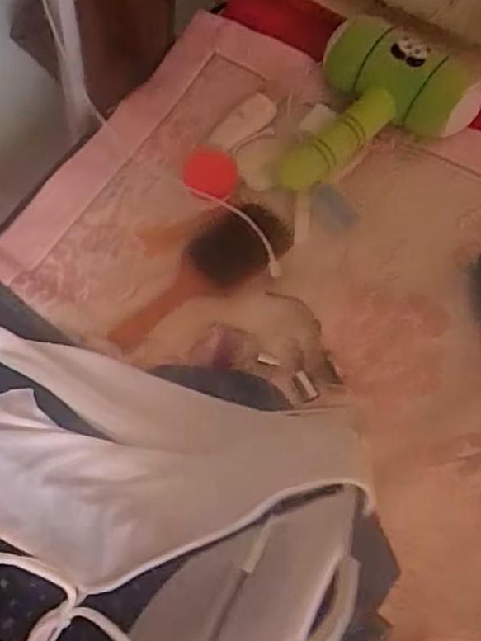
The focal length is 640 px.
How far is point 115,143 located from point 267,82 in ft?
0.752

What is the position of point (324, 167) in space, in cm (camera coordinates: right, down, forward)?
(10.0, -18.4, 78.6)

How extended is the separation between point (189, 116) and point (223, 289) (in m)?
0.266

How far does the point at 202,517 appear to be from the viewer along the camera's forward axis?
1.641 feet

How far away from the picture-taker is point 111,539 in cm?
50.0

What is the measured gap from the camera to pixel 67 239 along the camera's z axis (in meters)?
0.720

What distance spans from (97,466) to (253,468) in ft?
0.436

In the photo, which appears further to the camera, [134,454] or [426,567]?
[426,567]

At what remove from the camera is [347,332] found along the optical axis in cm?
71.1

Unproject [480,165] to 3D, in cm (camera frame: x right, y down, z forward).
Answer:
(28.8, -18.7, 80.3)

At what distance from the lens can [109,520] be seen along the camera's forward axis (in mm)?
507

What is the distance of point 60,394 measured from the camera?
58.7cm

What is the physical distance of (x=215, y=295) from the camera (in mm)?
715

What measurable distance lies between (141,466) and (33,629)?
14.9cm

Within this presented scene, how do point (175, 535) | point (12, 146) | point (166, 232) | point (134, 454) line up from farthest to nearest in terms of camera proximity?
point (12, 146)
point (166, 232)
point (134, 454)
point (175, 535)

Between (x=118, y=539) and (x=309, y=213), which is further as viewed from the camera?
(x=309, y=213)

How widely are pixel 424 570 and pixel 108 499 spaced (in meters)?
0.308

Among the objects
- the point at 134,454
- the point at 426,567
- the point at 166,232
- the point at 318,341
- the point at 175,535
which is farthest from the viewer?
the point at 166,232

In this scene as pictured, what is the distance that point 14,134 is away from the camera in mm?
1150

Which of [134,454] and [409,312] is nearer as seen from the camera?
[134,454]

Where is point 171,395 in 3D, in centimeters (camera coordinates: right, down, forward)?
(-6.8, 7.3, 61.3)

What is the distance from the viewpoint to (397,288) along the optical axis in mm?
739

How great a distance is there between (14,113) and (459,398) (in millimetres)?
884
